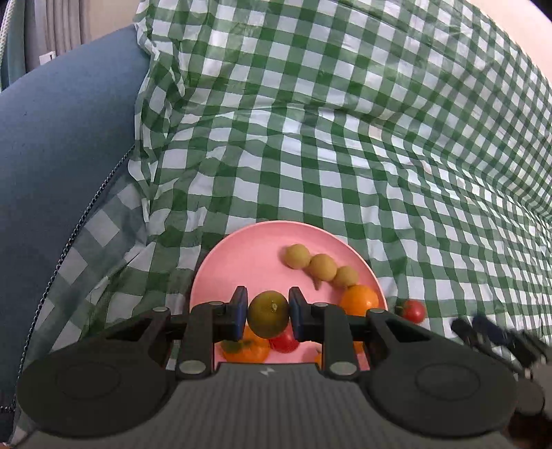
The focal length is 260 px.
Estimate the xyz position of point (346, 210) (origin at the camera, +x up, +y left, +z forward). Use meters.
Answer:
(0.030, -0.110, 0.354)

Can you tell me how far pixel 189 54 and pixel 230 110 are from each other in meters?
0.129

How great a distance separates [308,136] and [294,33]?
20.5 cm

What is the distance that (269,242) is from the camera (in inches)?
11.05

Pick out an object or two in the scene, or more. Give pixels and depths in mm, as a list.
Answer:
- checked cloth (344, 155): 426 mm
- small green-yellow citrus fruit (268, 318): 125 mm
- pink plate (241, 257): 262 mm

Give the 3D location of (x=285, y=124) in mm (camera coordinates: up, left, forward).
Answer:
(187, -28, 427)

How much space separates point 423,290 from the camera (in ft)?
0.968

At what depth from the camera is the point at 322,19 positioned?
13.62 inches

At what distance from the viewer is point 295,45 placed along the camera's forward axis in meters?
0.379

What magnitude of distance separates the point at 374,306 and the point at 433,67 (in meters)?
0.495

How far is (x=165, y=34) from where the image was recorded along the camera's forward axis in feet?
1.008

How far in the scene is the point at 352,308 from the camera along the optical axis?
236 mm

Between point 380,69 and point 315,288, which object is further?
point 380,69

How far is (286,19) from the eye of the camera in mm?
350

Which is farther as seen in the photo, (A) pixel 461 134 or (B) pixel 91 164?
(A) pixel 461 134

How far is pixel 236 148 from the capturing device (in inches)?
14.42

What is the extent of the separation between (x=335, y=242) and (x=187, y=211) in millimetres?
176

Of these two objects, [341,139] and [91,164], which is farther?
[341,139]
